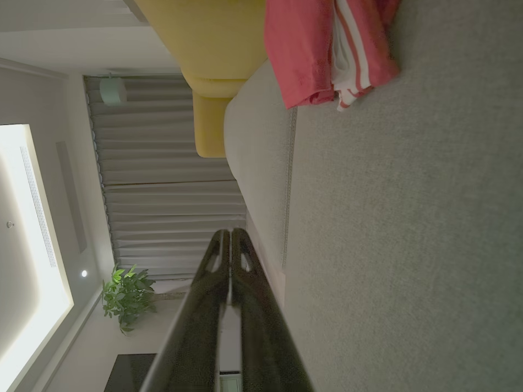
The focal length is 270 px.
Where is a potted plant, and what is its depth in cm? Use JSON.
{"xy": [128, 292], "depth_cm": 322.8}
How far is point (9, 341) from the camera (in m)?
2.116
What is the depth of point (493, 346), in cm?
11.3
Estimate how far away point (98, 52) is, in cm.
203.2
